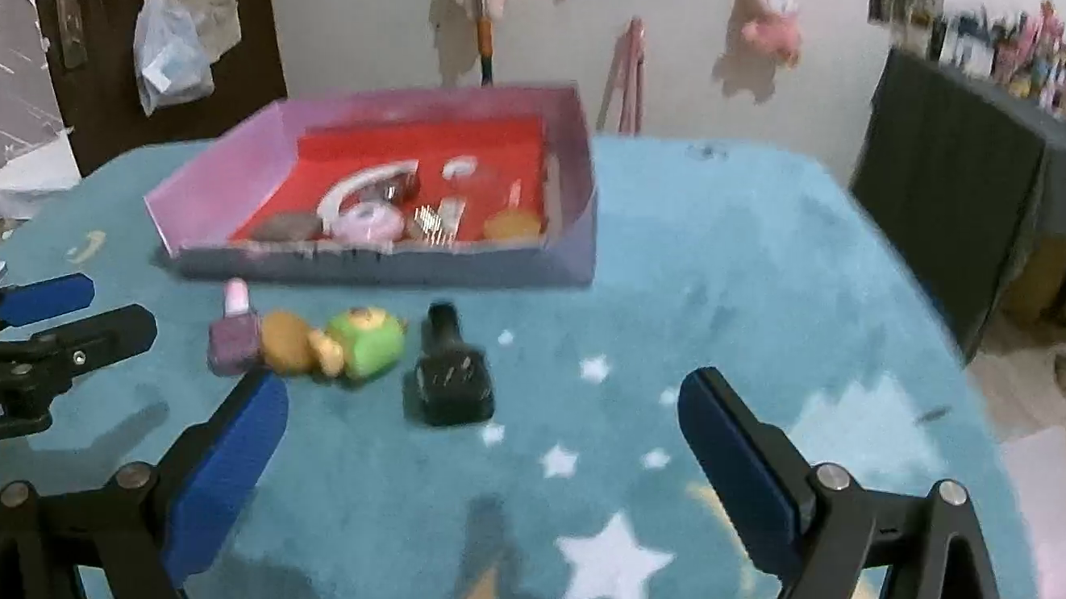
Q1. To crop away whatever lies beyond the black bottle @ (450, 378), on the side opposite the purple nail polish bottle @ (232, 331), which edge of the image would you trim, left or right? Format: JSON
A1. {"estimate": "right"}

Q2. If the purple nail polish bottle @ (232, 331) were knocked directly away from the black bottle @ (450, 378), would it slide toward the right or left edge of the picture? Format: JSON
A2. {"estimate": "left"}

